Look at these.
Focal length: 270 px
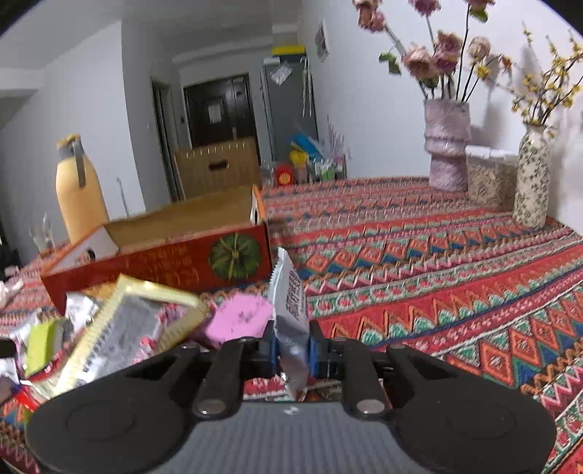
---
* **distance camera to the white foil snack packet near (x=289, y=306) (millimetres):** 111
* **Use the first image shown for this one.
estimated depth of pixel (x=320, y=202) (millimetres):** 573
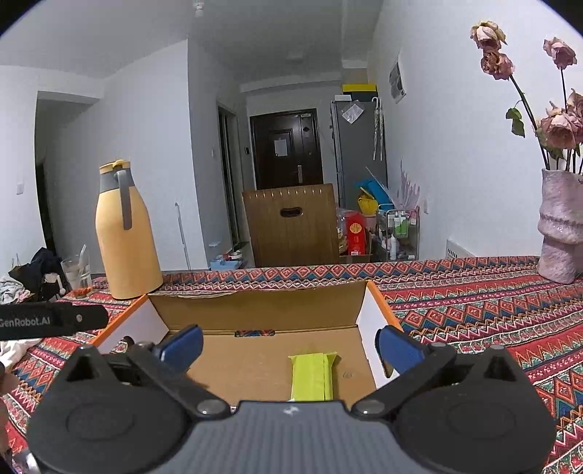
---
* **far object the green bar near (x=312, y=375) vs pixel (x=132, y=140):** pixel (x=132, y=140)
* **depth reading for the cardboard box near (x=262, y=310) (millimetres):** 361
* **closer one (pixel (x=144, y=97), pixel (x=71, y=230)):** pixel (x=144, y=97)
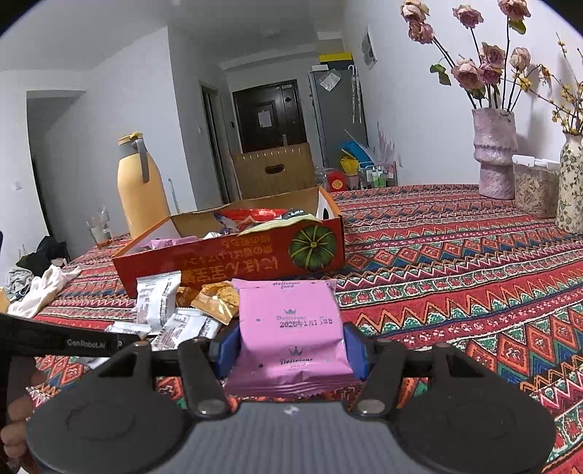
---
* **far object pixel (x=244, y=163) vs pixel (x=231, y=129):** pixel (x=231, y=129)
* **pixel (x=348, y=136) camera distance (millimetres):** 2807
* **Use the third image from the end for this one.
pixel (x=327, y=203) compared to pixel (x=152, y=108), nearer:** pixel (x=327, y=203)
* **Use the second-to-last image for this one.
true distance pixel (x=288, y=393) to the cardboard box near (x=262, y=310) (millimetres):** 129
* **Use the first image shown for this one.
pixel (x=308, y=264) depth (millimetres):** 331
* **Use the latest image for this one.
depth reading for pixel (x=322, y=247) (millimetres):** 322
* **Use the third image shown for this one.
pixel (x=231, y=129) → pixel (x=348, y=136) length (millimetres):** 2353
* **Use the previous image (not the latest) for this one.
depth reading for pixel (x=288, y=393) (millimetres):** 259
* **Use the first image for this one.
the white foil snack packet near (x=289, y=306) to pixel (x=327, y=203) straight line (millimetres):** 475
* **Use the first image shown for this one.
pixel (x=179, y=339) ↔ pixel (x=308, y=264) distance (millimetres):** 185
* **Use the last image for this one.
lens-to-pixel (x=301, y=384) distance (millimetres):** 121
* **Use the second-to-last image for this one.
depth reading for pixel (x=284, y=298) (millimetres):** 353
